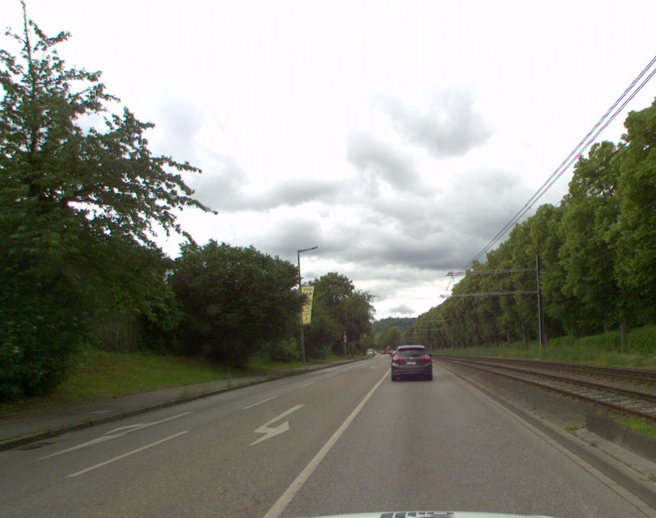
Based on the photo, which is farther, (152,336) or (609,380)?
(152,336)

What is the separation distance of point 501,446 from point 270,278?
22.7 meters

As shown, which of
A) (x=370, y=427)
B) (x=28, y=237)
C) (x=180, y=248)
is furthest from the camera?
(x=180, y=248)

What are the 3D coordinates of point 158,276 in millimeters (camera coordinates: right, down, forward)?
(-5435, 702, 16547)

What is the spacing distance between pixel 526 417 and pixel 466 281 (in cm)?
7069

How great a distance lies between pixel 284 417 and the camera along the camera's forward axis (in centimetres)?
950

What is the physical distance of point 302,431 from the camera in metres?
7.89

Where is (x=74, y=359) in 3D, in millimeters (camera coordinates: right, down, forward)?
(-7627, 3190, 15375)

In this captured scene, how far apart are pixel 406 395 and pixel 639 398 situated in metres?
6.10

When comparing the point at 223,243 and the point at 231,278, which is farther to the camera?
the point at 223,243

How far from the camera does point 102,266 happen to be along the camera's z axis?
13.7 metres

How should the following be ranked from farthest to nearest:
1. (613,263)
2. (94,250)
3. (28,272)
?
(613,263) > (28,272) > (94,250)

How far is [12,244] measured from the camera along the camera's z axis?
40.7 ft

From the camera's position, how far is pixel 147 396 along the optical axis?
16267 millimetres

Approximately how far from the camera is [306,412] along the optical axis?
10146mm

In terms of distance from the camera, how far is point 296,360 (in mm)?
46814

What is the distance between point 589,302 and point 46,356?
111 ft

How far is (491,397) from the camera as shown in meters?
11.5

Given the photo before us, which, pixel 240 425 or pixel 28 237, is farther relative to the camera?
pixel 28 237

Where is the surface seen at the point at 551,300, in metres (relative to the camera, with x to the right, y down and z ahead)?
(20.70, 3.52, 39.19)

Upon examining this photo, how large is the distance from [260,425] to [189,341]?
22.2 m

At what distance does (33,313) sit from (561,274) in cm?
3281

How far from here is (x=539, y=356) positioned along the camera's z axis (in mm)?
31936
